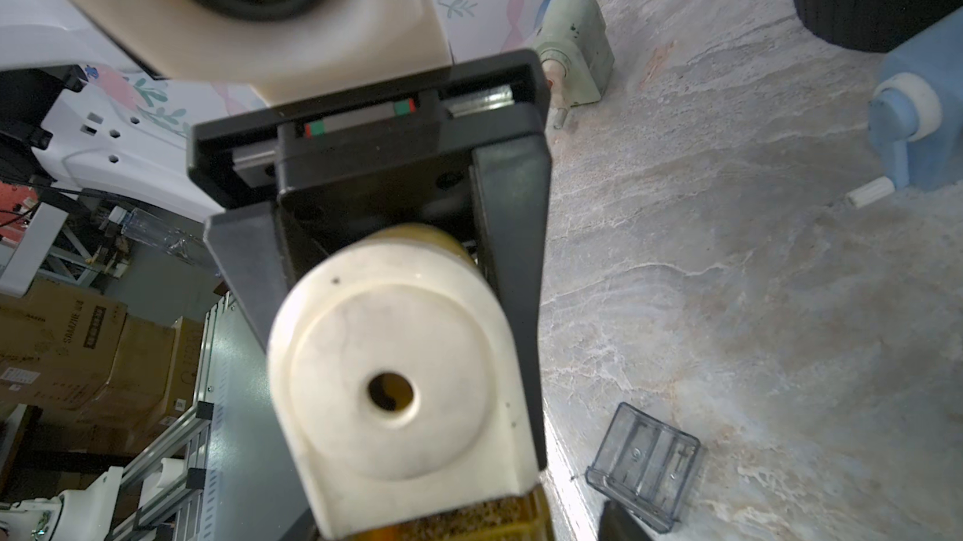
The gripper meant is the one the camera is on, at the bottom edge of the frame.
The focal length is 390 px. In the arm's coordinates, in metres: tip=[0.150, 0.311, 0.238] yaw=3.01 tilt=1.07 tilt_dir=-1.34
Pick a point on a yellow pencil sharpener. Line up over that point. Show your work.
Yellow pencil sharpener: pixel (397, 383)
Spot straight below the gripper: (475, 520)
Offset right in the image ~ 0.009 m, ignoring height (the point only appears left of the landing spot because of the viewpoint)
Offset up in the image ~ 0.020 m
Image right, in the arm's axes = (cos(yaw), sin(yaw)) = (cos(3.01), sin(3.01)) = (-0.991, 0.131)
Image up, in the arm's axes = (-sin(yaw), cos(yaw)) = (-0.131, -0.991)
Move = offset right * image right + offset up * image up = 0.009 * (-0.991, 0.131) + 0.020 * (-0.131, -0.991) = (-0.012, -0.019) m
Goal = tip + move = (0.150, 0.311) + (-0.012, -0.019) = (0.138, 0.292) m
Distance to move = sqrt((-0.012)**2 + (-0.019)**2) = 0.022 m
Lined up before moving (within 0.02 m)? 0.022 >= 0.02, so no
